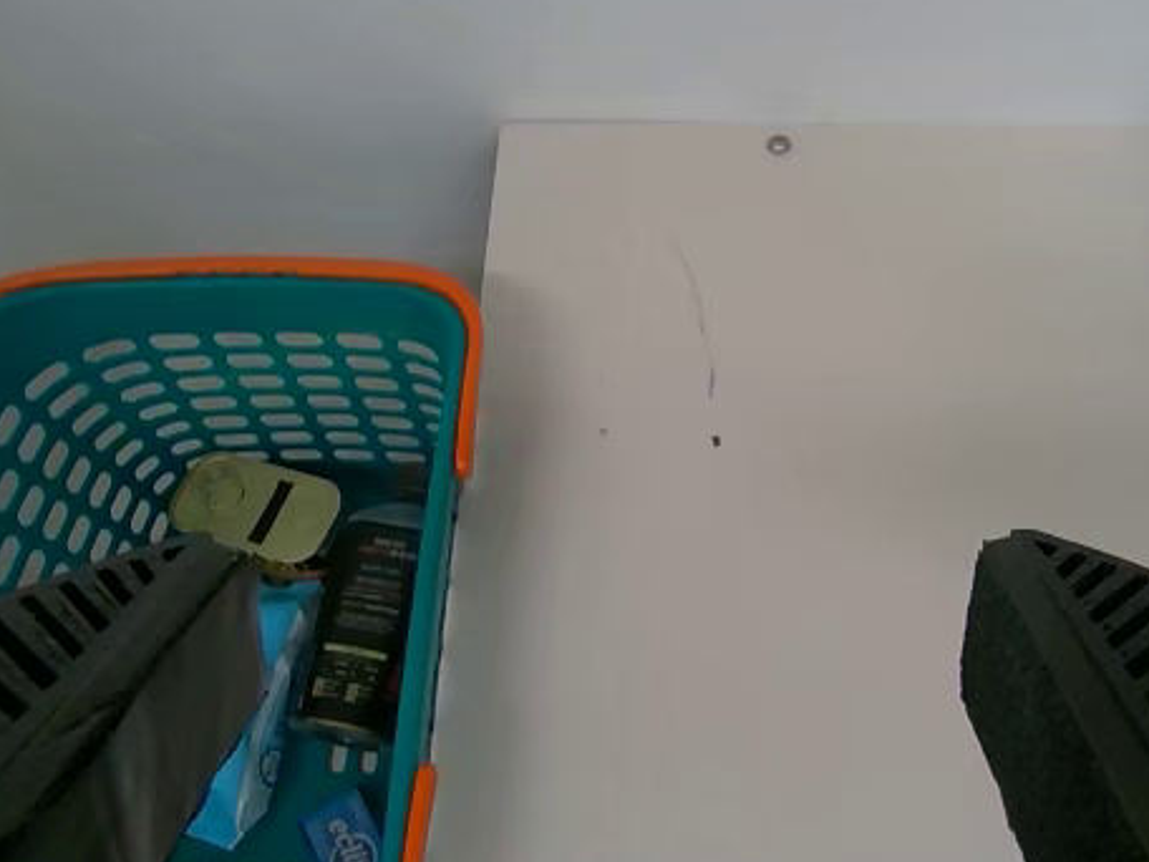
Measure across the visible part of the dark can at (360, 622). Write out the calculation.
Real size ≈ 12.4 cm
Edge pixels: (341, 739), (378, 518)
Size in pixels = sqrt((378 - 341)^2 + (739 - 518)^2) = 224 px
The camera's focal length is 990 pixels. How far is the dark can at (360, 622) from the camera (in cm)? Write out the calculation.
Distance = focal length * real size / size in pixels = 990 * 12.4 / 224 = 54.8 cm
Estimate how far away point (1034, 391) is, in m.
0.515
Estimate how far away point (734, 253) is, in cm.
55.4
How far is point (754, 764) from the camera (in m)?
0.428
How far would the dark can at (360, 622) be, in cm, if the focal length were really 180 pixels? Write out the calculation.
Distance = focal length * real size / size in pixels = 180 * 12.4 / 224 = 10.0 cm
